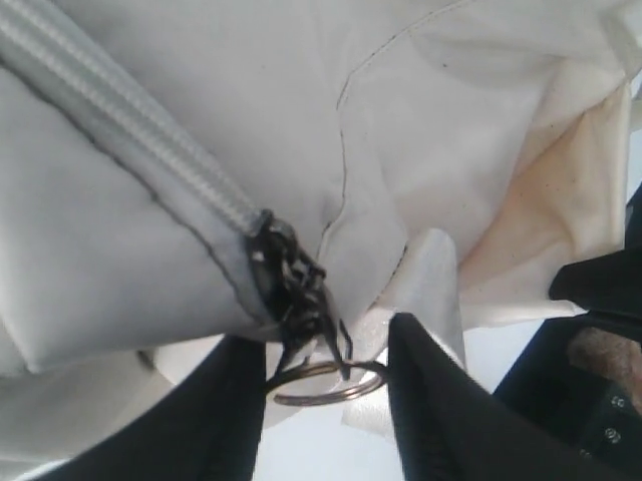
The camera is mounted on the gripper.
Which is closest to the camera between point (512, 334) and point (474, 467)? point (474, 467)
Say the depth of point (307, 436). 69 mm
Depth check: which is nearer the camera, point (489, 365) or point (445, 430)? point (445, 430)
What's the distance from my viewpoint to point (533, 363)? 367 mm
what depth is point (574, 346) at 379 mm
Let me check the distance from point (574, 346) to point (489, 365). 79 mm
